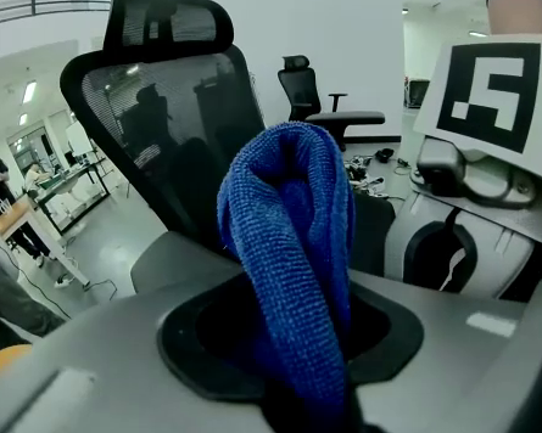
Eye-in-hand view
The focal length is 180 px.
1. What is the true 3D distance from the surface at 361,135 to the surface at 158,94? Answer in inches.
About 91 in apart.
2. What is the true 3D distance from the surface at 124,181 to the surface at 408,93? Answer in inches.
About 225 in apart.
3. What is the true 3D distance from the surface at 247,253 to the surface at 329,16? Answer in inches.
About 94 in apart.
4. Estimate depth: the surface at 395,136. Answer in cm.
Roughly 187 cm from the viewpoint.
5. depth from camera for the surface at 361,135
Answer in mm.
It's about 2009 mm away.
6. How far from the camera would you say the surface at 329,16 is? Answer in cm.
Close to 114 cm.
